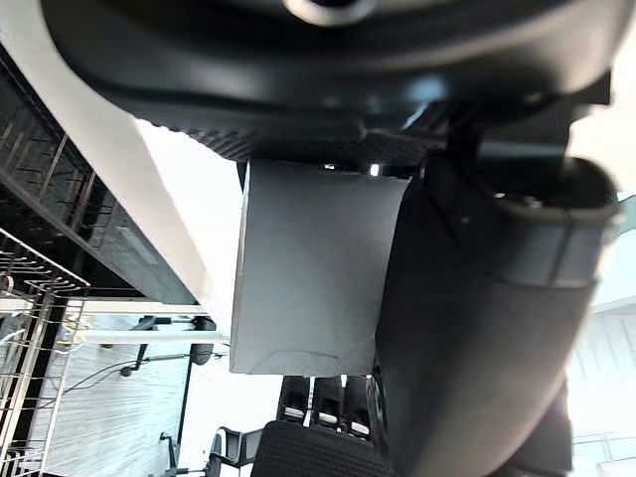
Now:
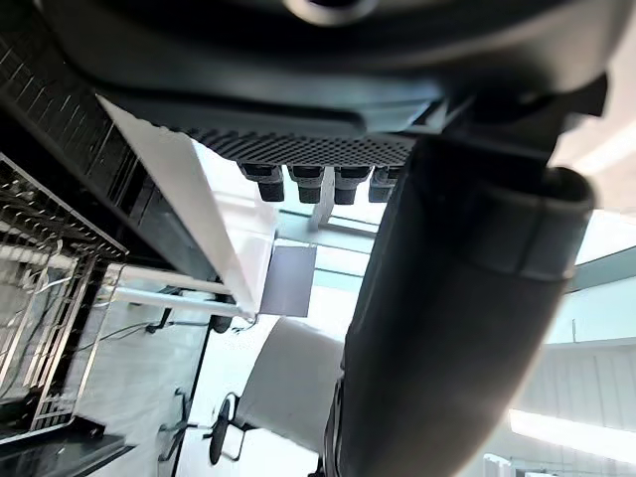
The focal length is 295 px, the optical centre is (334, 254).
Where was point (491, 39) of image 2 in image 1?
on the gripper
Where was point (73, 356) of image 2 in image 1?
[35, 408]
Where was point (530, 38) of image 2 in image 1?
on the gripper
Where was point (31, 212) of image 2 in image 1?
out of view
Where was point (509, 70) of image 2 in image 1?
on the gripper
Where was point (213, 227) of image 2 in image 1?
[177, 234]
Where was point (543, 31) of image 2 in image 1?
on the gripper
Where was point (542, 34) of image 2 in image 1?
on the gripper
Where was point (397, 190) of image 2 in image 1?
on the gripper
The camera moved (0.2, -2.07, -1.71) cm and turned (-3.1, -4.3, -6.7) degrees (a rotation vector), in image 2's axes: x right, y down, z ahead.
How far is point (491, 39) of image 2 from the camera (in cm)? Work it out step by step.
Match in image 1: it moves with the camera, so can't triangulate
Depth by eye ≈ 3.6 cm
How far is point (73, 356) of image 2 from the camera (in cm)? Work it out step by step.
Match in image 1: (35, 408)
Lens distortion: too large to triangulate
Depth by eye ≈ 54.3 cm
